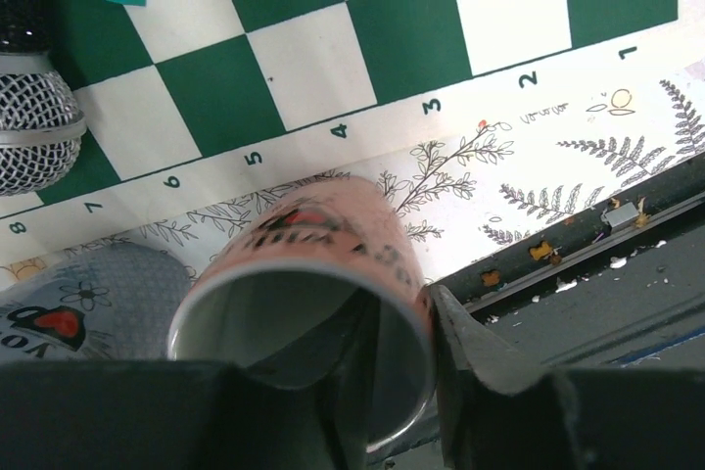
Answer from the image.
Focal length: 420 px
(1) Someone behind the camera is looking at the black rail at (629,245). Which way should they turn their head to see the black microphone at (26,117), left or right?
Options: right | left
Solution: left
(2) As the camera sees it, on which side, left or right, is the black rail at (629,245) free to be touched without a sideways swipe also catching the grey mug at (81,304)?
Options: right | left
Solution: right
(3) To narrow the gap between the pink mug at (314,254) and the grey mug at (81,304) by nudging only the grey mug at (81,304), which side of the grey mug at (81,304) do you touch, left or right, in the camera's view?
Options: left | right
Solution: left
(4) If you cropped rows off the bottom of the photo one at a time, which of the pink mug at (314,254) or the black microphone at (26,117) would disappear first?
Options: the black microphone | the pink mug
Solution: the pink mug
